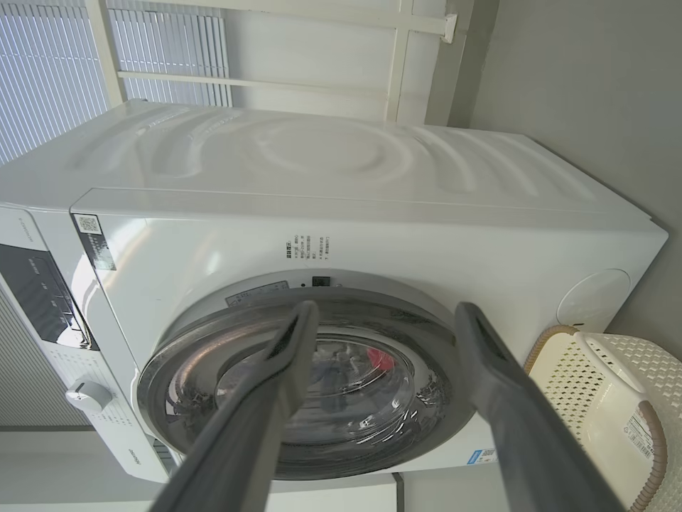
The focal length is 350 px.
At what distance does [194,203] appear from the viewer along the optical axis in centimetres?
37.2

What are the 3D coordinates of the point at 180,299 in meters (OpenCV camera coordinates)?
(-0.178, 0.049, 0.410)

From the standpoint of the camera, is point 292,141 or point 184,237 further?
point 292,141

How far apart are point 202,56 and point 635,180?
3.653 feet

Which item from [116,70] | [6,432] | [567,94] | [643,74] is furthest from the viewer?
[6,432]

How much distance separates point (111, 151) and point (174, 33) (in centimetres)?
75.0

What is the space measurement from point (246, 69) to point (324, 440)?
3.372 feet

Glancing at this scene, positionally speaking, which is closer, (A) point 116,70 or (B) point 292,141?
(B) point 292,141

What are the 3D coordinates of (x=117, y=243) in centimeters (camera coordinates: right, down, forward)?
(-22.0, -1.2, 36.5)

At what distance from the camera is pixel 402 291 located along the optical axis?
0.395 metres

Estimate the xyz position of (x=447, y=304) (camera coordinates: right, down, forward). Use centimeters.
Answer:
(13.8, 6.2, 43.8)

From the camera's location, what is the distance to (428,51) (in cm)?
105.5

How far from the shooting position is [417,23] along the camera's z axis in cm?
96.1

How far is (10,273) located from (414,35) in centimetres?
109.2

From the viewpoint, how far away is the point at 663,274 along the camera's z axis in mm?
423

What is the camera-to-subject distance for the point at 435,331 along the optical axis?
391 mm

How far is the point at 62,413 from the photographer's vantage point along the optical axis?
127.9 centimetres

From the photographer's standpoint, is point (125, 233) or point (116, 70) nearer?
point (125, 233)

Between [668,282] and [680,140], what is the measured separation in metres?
0.187

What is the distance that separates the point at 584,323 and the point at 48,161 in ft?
2.396

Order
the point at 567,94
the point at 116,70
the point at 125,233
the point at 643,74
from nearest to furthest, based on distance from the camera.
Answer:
the point at 125,233 < the point at 643,74 < the point at 567,94 < the point at 116,70

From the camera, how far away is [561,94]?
2.037 feet

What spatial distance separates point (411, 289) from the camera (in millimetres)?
403
